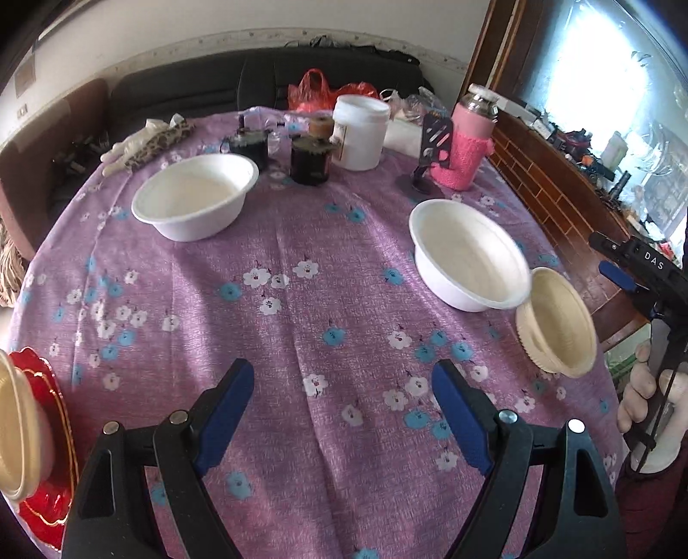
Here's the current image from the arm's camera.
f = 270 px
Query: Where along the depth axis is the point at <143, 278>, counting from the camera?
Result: 22.5 centimetres
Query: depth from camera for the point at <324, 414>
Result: 18.9 centimetres
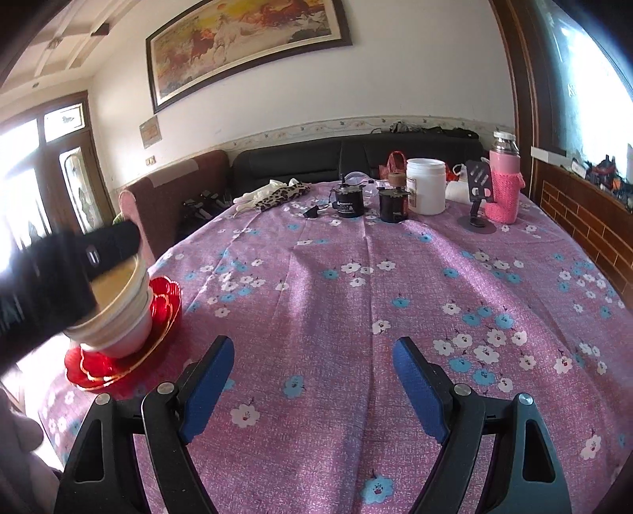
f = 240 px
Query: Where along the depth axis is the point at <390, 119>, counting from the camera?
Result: 139.4 centimetres
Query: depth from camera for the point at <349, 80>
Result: 128.7 centimetres
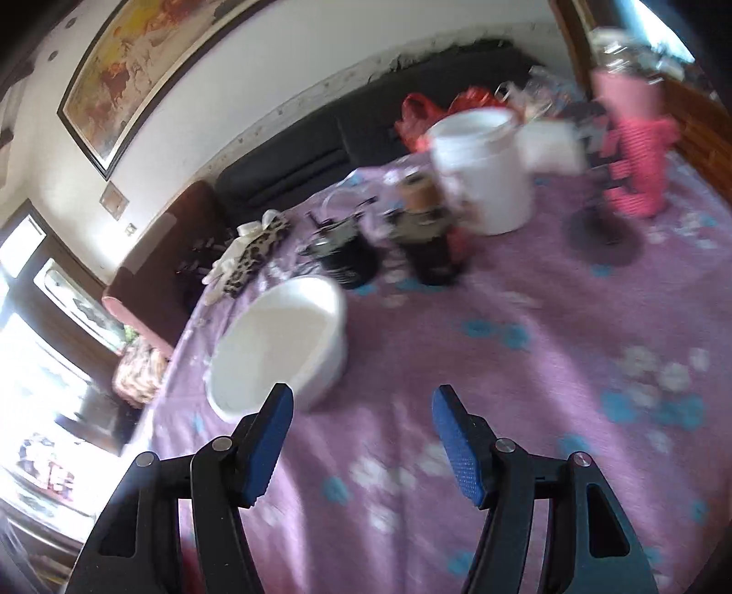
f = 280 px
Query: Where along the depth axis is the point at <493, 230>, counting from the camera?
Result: 23.9 centimetres
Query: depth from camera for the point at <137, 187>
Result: 145.5 centimetres
